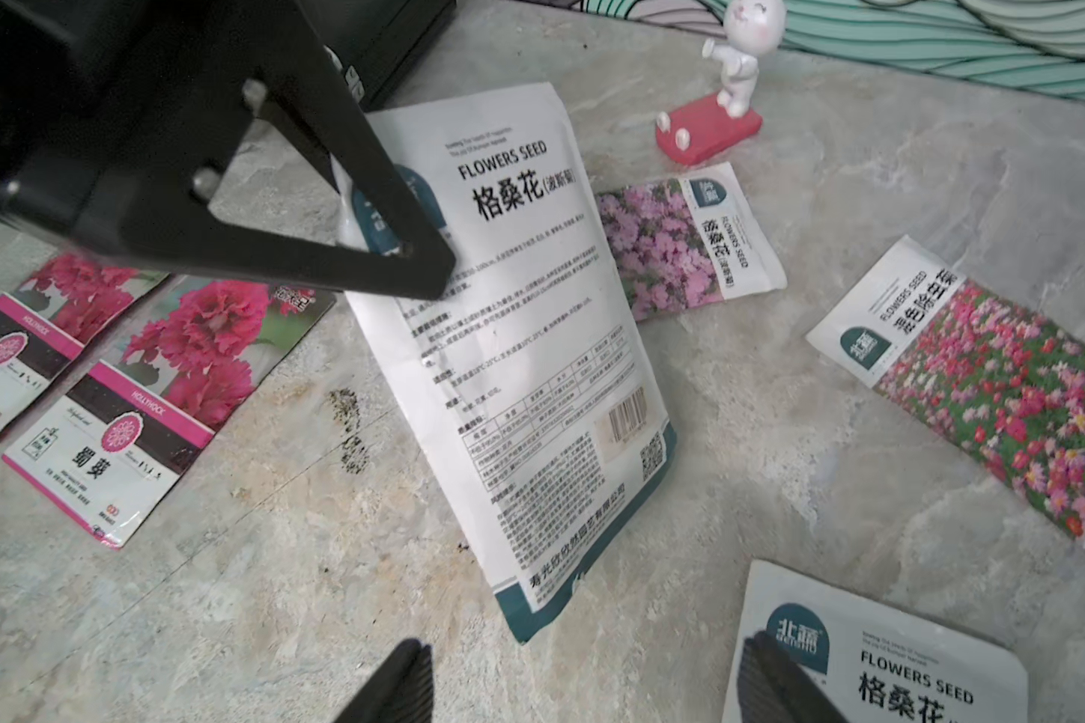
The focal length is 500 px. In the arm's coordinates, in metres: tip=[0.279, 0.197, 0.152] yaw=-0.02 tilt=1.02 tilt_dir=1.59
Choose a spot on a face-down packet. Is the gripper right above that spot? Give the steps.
Face-down packet: pixel (934, 706)
Going straight down, the gripper lands at: (599, 688)
Offset right in the image ≈ 0.139 m
Offset up in the image ≈ -0.005 m
Image right, in the arm's axes = (cos(yaw), sin(yaw)) = (cos(-0.02), sin(-0.02)) = (1.000, -0.020)
Image up, in the arm's axes = (-sin(yaw), cos(yaw)) = (0.020, 1.000)
Move = offset right * image right + offset up * image up = 0.139 * (1.000, -0.020) + (-0.005) * (0.020, 1.000) = (0.139, -0.008) m
Target = tip + move = (0.279, 0.197) + (0.139, -0.008) = (0.418, 0.189) m
Length of the move = sqrt(0.139^2 + (-0.008)^2) = 0.139 m
Lined up (within 0.02 m)? 0.139 >= 0.02, so no
